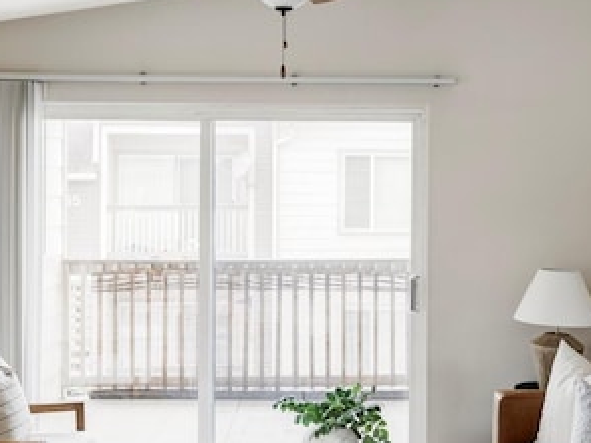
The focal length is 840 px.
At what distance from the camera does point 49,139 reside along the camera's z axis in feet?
15.4

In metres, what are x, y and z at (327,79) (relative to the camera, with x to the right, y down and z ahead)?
(0.17, -0.77, 4.55)

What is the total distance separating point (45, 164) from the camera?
4.63m

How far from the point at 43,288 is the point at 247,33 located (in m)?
1.79

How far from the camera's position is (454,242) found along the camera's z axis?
15.1 feet

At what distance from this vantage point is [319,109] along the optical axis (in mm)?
4657

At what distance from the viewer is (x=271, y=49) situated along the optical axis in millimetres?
4584

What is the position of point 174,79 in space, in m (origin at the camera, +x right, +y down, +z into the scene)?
(-0.65, -0.77, 4.55)

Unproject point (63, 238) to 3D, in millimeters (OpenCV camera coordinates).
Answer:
(-1311, 98, 4735)

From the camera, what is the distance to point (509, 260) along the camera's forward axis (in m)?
4.60

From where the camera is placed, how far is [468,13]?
4.59m

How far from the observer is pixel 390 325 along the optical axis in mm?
4765

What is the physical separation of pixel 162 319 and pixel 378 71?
1.84 m

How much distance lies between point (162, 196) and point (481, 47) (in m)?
1.94

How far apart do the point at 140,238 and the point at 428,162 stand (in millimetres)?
1665

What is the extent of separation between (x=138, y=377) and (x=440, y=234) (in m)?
1.90

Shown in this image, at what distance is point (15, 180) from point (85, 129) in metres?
0.49

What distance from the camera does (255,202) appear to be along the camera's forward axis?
472 centimetres
